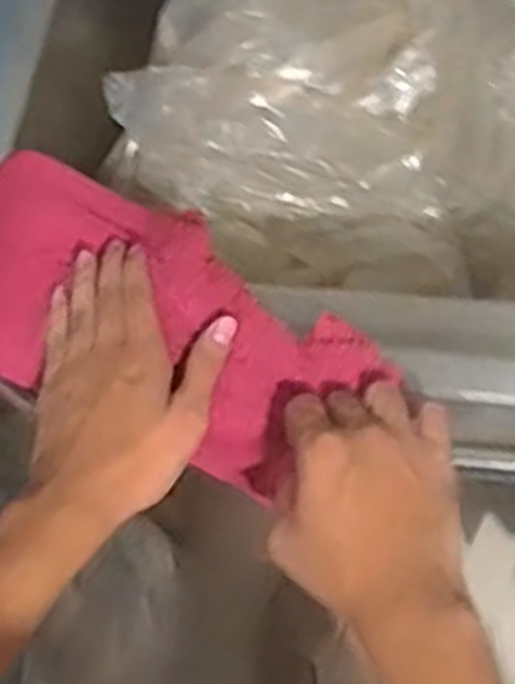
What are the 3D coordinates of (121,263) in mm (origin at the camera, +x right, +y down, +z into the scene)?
(-80, -48, 623)

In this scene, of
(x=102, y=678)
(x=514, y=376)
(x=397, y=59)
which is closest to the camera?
(x=514, y=376)

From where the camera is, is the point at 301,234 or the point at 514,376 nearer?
the point at 514,376

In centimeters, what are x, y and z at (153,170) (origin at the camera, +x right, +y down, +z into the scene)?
(-7.6, -12.7, 75.9)

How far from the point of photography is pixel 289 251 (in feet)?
2.63

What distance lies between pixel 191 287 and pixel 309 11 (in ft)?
1.05

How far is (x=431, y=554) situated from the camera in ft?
1.55

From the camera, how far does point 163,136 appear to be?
2.407ft

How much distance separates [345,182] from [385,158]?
0.04 m

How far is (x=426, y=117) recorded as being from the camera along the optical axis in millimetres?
799

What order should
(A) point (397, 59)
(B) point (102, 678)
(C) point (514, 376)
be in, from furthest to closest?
(B) point (102, 678) → (A) point (397, 59) → (C) point (514, 376)

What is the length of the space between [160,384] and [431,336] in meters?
0.17

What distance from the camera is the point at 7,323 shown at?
643 mm

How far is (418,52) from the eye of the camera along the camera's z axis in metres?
0.79

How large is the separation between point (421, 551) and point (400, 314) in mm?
181

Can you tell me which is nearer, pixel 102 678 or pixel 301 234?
pixel 301 234

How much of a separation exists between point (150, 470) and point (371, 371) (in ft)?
0.41

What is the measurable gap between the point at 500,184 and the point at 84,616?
1.622 feet

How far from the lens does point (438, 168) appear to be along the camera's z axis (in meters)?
0.86

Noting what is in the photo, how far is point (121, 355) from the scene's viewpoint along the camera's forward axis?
583mm

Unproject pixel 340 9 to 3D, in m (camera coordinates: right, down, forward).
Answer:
(0.067, -0.271, 0.809)

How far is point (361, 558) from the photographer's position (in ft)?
1.56

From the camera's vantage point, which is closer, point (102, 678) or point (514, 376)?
point (514, 376)
